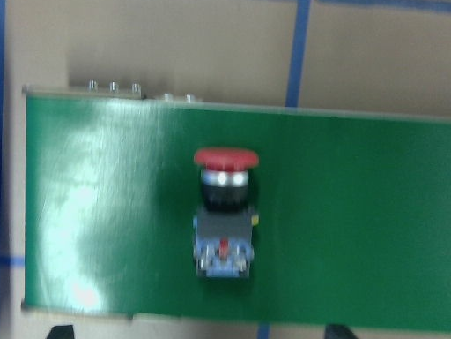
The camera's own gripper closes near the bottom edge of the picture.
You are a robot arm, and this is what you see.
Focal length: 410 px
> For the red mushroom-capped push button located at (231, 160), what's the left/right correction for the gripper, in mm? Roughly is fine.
Right by 25 mm.
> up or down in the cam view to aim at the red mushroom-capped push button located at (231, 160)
Up.
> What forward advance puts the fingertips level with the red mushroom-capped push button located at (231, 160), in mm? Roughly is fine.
Approximately 112 mm.
